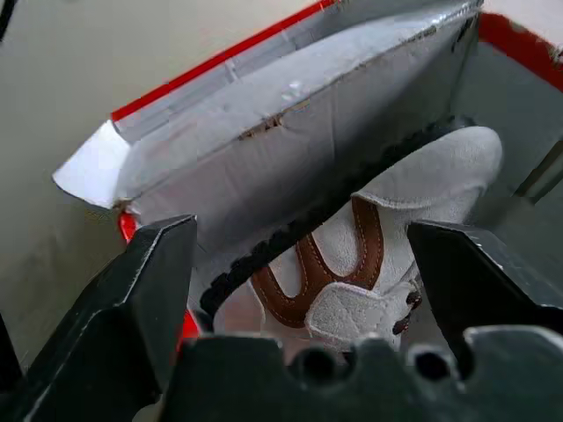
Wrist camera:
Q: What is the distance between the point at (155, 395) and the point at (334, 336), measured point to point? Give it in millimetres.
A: That's roughly 77 millimetres.
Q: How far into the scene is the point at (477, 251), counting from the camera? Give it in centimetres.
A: Maybe 6.8 centimetres.
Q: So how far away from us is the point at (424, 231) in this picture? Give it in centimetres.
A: Close to 9.0 centimetres.
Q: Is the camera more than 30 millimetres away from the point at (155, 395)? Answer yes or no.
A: Yes.
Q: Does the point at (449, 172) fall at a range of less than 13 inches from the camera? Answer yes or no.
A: Yes.
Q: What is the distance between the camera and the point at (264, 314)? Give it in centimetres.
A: Roughly 13.8 centimetres.
